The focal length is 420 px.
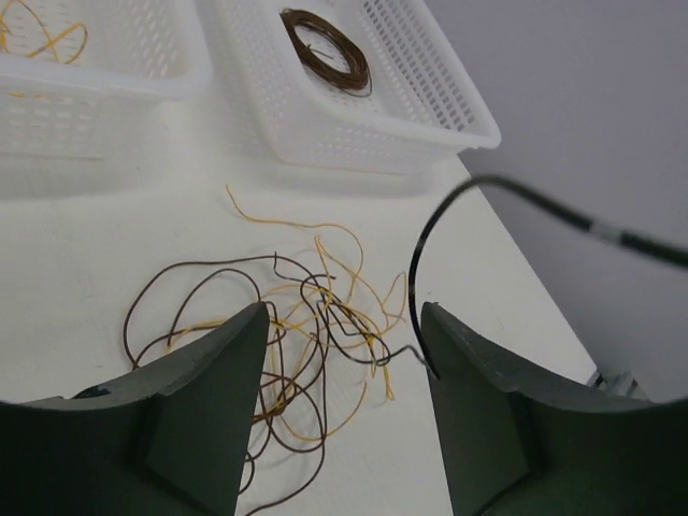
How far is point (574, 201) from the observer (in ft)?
1.89

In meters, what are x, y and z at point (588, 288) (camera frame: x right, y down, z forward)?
(0.338, 0.033, 0.585)

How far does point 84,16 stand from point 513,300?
507 mm

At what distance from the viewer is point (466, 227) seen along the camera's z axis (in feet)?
1.72

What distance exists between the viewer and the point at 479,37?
615 mm

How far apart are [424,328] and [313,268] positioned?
222 millimetres

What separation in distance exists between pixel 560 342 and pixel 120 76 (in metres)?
0.53

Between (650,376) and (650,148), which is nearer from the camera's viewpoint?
(650,148)

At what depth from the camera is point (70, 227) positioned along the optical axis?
10.28 inches

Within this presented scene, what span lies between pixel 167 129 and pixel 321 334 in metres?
0.21

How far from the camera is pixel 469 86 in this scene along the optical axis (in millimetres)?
482

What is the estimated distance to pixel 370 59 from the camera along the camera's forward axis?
22.37 inches

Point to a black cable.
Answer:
(539,198)

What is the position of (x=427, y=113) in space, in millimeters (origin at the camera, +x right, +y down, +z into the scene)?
(99, -185, 515)

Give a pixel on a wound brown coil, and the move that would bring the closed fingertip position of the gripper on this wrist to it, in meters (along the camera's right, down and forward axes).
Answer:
(326, 49), offset (-0.024, -0.291, 0.385)

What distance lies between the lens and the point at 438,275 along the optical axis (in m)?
0.45

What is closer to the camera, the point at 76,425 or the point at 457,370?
the point at 76,425

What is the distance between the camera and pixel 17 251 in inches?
9.40

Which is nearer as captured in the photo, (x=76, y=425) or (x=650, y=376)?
(x=76, y=425)
